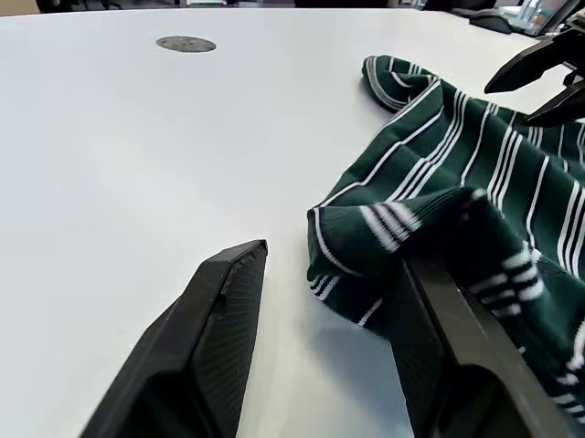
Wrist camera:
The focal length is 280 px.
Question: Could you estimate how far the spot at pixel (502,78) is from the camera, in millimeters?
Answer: 241

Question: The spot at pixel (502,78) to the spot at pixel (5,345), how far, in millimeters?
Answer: 358

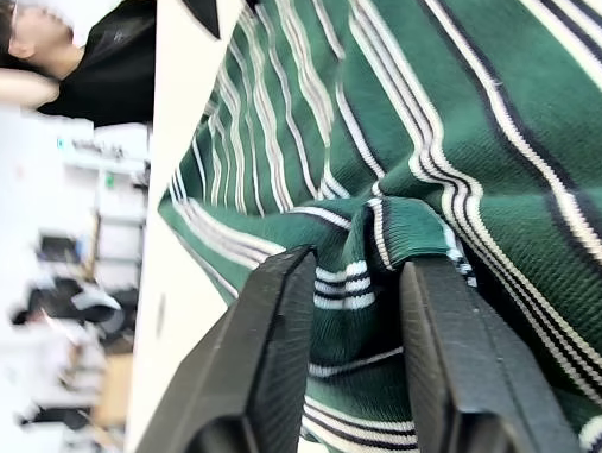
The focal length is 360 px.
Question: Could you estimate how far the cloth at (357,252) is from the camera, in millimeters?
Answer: 83

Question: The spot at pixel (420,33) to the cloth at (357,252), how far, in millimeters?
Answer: 65

